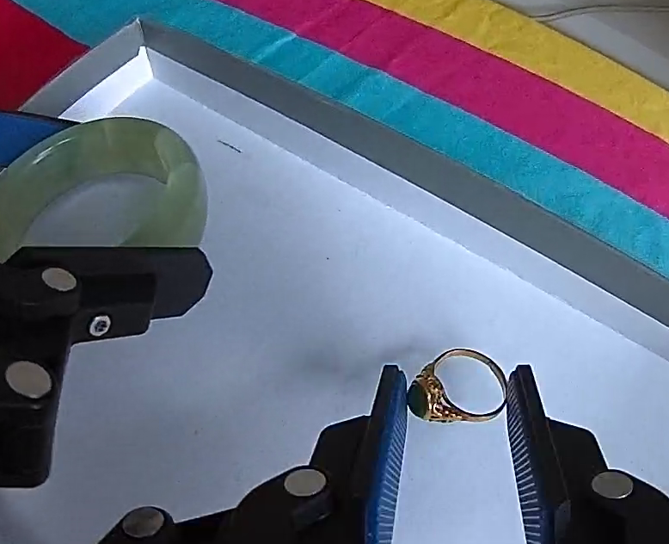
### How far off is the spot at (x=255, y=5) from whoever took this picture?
24.4 centimeters.

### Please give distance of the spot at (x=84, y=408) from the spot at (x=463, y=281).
12.3 centimeters.

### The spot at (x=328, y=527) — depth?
7.1 centimeters.

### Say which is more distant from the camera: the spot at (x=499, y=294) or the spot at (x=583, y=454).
The spot at (x=499, y=294).

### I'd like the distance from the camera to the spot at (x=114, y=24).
24.6 centimeters.

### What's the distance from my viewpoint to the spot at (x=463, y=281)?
15.8 centimeters.

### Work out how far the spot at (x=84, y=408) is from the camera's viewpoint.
14.5 centimeters.

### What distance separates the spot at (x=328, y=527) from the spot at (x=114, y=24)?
27.0 centimeters.

